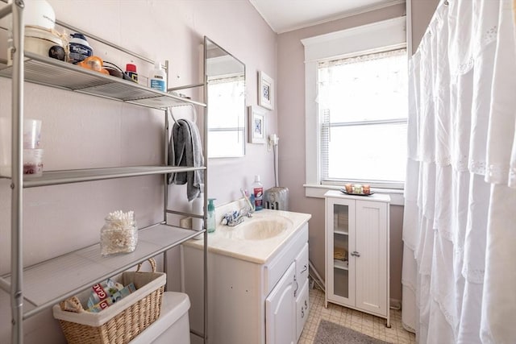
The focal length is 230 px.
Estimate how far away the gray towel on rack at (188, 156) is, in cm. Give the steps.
Edge pixels: (188, 120), (188, 201)
True span ~ 38.3 cm
Apparent span = 201 - 120 = 81 px
Depth = focal length * true span / apparent span = 230 * 38.3 / 81 = 108.8 cm
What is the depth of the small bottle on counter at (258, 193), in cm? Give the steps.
Edge pixels: (257, 175), (257, 210)
True span ~ 28.8 cm
Apparent span = 210 - 175 = 35 px
Depth = focal length * true span / apparent span = 230 * 28.8 / 35 = 189.3 cm
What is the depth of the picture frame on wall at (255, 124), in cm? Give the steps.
Edge pixels: (256, 106), (257, 144)
True span ~ 31.7 cm
Apparent span = sqrt((257 - 256)**2 + (144 - 106)**2) = 38 px
Depth = focal length * true span / apparent span = 230 * 31.7 / 38 = 191.9 cm
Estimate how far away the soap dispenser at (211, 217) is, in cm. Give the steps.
Edge pixels: (211, 198), (211, 232)
True span ~ 20.3 cm
Apparent span = 232 - 198 = 34 px
Depth = focal length * true span / apparent span = 230 * 20.3 / 34 = 137.3 cm
